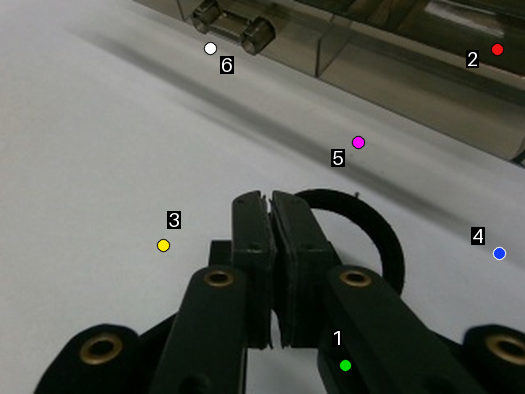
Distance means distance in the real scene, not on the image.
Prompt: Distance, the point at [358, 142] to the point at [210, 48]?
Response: 103 mm

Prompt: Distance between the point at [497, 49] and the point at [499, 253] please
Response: 92 mm

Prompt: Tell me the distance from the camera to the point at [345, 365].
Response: 68 mm

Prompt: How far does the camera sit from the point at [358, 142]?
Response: 166 mm

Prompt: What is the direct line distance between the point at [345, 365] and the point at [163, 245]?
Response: 95 mm

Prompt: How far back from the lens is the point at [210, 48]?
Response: 205 mm

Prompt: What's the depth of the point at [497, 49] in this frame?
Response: 165 mm

